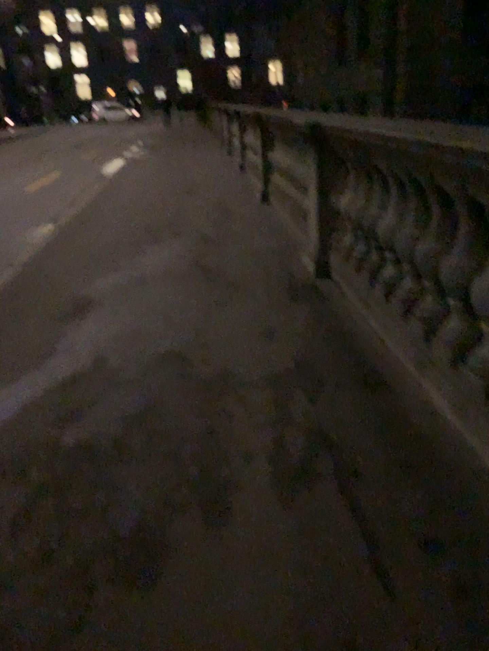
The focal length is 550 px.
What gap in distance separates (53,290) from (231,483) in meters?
2.73

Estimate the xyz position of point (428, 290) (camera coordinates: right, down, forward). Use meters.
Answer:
(0.78, -0.12, 2.30)

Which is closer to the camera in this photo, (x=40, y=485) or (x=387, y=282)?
(x=40, y=485)

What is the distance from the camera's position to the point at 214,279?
13.2ft

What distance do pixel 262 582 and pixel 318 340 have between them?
155cm

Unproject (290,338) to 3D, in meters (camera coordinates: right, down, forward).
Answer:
(0.25, 0.11, 2.95)

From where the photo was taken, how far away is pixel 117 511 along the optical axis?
1818 millimetres

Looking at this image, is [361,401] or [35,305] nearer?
[361,401]

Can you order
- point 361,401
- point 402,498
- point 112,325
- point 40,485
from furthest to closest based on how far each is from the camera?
1. point 112,325
2. point 361,401
3. point 40,485
4. point 402,498

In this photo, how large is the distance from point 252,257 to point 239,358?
5.99 feet

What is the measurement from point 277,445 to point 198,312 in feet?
4.93

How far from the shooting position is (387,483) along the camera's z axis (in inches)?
72.0

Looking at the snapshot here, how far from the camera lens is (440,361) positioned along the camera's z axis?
2.17 meters

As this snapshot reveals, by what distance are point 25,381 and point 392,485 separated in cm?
185

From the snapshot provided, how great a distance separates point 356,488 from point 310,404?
1.79 ft

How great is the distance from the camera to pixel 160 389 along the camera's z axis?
2.56 m

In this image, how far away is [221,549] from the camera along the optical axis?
1.63m

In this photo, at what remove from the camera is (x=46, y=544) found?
171 centimetres

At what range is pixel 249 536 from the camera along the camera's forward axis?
1670mm

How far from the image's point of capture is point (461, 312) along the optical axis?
2.11m

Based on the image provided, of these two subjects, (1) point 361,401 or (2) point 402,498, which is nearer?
(2) point 402,498

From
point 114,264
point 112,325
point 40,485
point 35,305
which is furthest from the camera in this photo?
point 114,264

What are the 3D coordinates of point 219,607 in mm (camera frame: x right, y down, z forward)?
(-65, 768, 1446)
